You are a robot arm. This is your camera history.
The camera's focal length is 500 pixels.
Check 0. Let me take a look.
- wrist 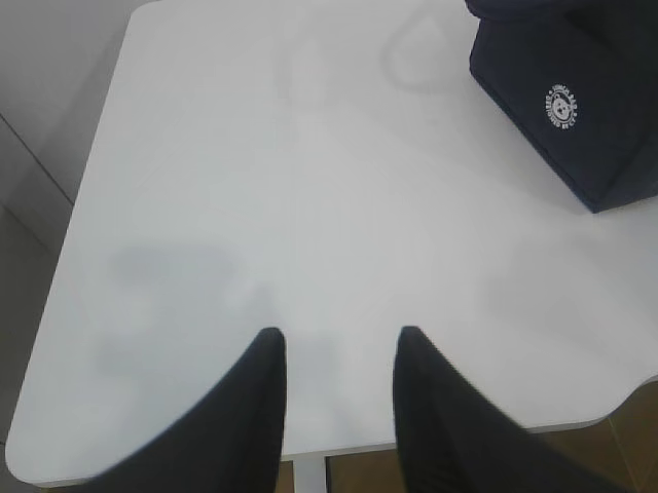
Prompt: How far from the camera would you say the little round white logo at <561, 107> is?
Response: About 40.0 centimetres from the camera.

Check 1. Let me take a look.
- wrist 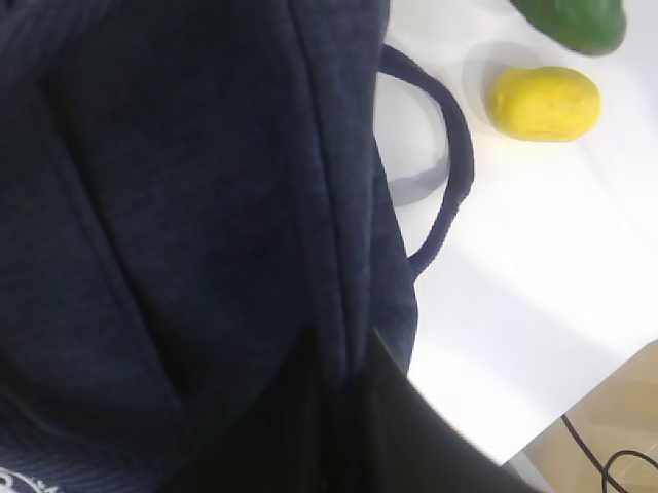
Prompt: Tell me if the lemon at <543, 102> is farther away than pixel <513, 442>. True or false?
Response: false

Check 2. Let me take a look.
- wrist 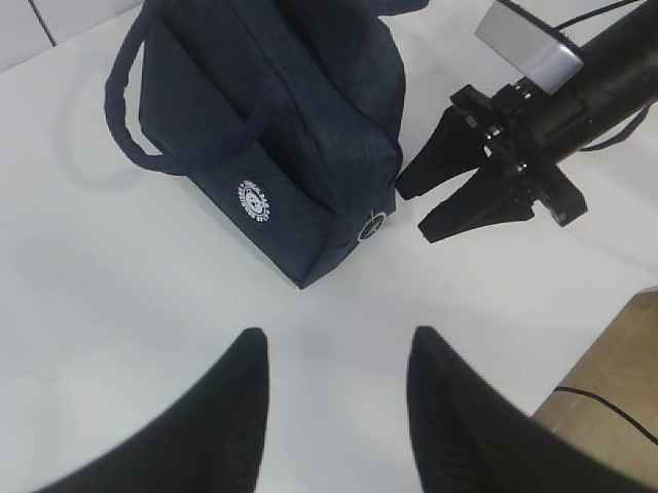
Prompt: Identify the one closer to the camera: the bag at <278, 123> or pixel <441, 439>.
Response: Pixel <441, 439> is closest.

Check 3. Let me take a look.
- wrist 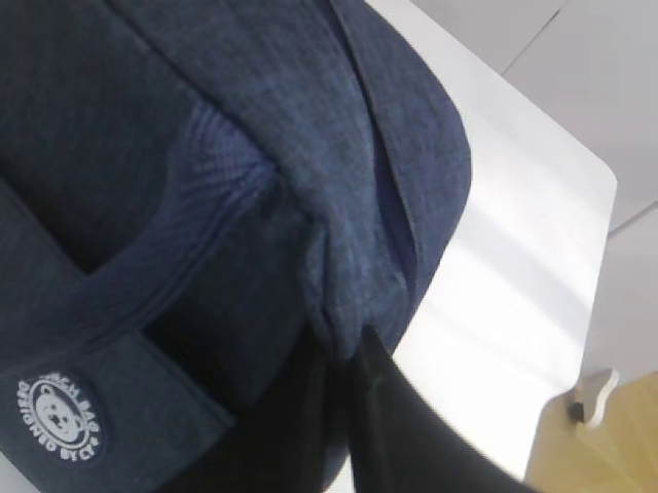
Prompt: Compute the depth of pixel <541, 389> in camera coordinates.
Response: Looks like 37.5 centimetres.

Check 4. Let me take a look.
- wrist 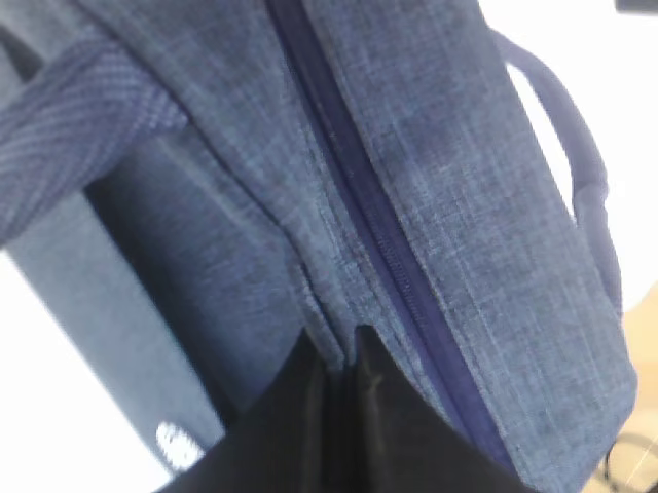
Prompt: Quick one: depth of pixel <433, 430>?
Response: Somewhere near 7.6 centimetres.

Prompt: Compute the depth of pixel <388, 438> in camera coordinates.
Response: 7.3 centimetres.

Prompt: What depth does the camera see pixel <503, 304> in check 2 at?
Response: About 43.0 centimetres.

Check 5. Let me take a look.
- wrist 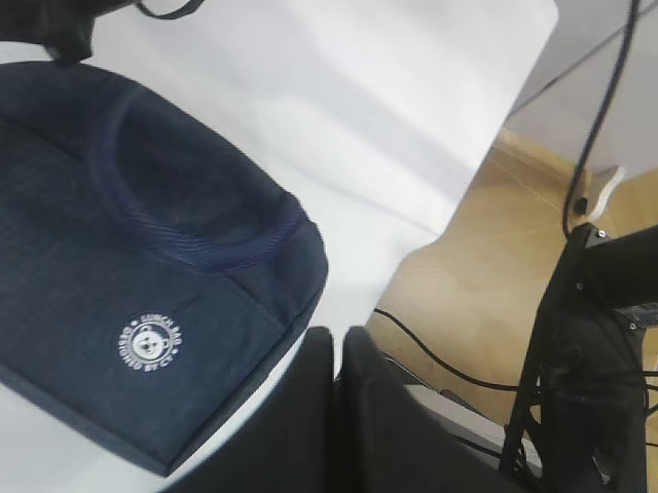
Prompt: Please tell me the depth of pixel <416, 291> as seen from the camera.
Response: 130.6 centimetres from the camera.

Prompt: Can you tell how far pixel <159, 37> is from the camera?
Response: It's 49.3 centimetres away.

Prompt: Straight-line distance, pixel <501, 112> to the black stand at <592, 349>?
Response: It's about 28.1 centimetres.

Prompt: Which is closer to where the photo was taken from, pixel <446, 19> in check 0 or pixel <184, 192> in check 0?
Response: Looks like pixel <184, 192> in check 0.

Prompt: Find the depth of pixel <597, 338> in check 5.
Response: Estimated at 51.7 centimetres.

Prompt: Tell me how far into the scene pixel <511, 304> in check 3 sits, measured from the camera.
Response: Depth: 41.3 centimetres.

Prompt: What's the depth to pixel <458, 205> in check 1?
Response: I'd estimate 31.0 centimetres.

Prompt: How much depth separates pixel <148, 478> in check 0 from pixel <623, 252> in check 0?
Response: 32.6 centimetres farther.

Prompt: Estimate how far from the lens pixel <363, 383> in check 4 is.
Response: Depth: 9.0 centimetres.

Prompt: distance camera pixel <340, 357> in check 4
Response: About 9.9 centimetres from the camera.

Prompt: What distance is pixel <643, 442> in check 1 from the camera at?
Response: Somewhere near 136.6 centimetres.

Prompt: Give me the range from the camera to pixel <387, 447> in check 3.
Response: Roughly 7.1 centimetres from the viewpoint.

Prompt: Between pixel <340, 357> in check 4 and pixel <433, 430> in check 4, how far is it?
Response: Around 2.8 centimetres, point to point.

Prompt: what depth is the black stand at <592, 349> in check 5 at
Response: I'd estimate 51.7 centimetres.

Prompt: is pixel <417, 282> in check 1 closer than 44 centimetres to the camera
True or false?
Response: true

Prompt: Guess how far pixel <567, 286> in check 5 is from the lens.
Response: 53.2 centimetres.

